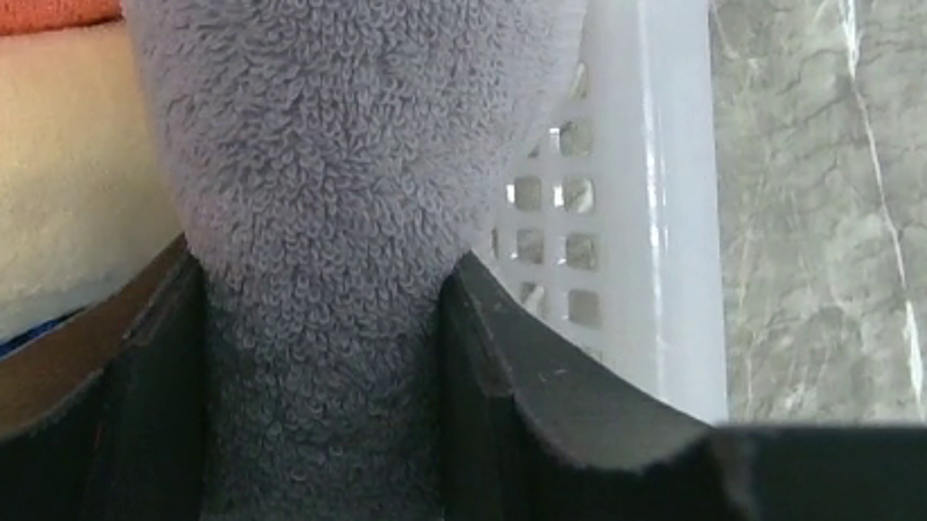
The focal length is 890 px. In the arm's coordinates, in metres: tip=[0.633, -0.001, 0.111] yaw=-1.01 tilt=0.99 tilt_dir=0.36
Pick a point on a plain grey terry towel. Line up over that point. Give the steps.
Plain grey terry towel: at (357, 3)
Where the gripper would land: (331, 250)
Error right in the image ≈ -0.006 m, after correcting for the viewing angle (in raw pixels, the point is right of the landing spot)
Error up in the image ≈ 0.033 m
Image right, in the arm's axes = (cos(yaw), sin(yaw)) = (cos(-1.01), sin(-1.01)) = (0.532, -0.847)
Image up, in the arm's axes = (-sin(yaw), cos(yaw)) = (0.847, 0.532)
Move = error right · image right + error up · image up = -0.006 · (0.532, -0.847) + 0.033 · (0.847, 0.532) = (0.025, 0.023) m
New position = tip + move = (0.633, -0.001) + (0.025, 0.023) = (0.658, 0.022) m
Distance to move = √(0.025² + 0.023²) = 0.034 m
Already lined up (within 0.02 m)? 0.034 ≥ 0.02, so no
